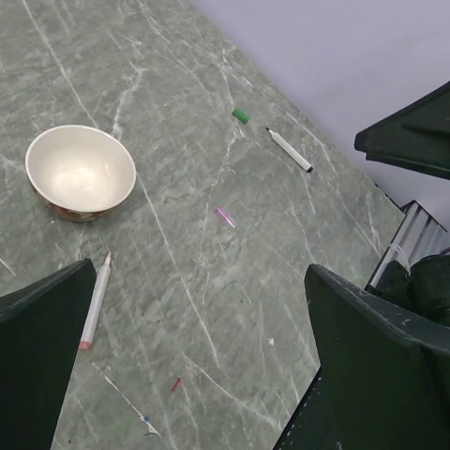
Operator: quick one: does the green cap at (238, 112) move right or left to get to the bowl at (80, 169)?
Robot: Left
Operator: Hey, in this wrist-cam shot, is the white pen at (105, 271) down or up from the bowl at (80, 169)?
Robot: Down
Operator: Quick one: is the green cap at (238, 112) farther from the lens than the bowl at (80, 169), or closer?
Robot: Farther
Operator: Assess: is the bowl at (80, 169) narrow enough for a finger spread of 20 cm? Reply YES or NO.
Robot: YES
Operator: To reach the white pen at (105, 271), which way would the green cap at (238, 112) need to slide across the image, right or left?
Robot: Left
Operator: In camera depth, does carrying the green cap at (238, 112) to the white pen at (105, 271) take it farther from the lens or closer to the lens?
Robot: Closer
